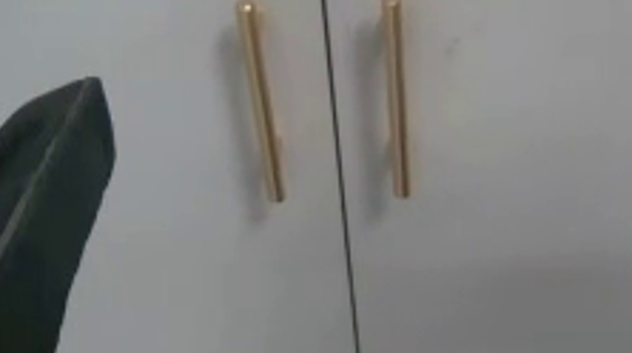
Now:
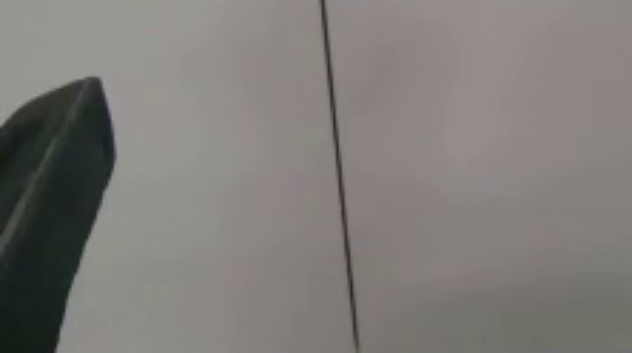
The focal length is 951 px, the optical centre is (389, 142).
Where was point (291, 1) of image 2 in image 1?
[325, 276]
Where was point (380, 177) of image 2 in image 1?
out of view
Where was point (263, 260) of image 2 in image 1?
out of view
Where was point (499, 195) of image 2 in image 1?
out of view
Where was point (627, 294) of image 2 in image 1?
out of view
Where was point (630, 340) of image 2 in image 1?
out of view
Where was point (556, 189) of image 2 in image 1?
out of view
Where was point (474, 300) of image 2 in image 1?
out of view
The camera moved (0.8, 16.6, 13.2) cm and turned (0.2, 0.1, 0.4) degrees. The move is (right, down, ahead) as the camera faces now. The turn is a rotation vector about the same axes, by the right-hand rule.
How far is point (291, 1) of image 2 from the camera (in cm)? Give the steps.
In image 1: (325, 276)
Lens distortion: small
Corrected for the turn = (325, 276) rotated by (-0.2, -0.1, -0.4) degrees = (324, 280)
Parallax in y = 280 − 1 = 279 px
Pixels from centre = 280 − 142 = 138 px
Depth = (focal length × move down − pixels from centre × move ahead) ÷ parallax = (951 × 16.6 − 138 × 13.2) ÷ 279 = (15786.6 − 1821.6) ÷ 279 = 13965 ÷ 279 = 50.1 cm
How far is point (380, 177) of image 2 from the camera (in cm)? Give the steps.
In image 1: out of view, so can't triangulate
Estimated depth ≈ 58.6 cm
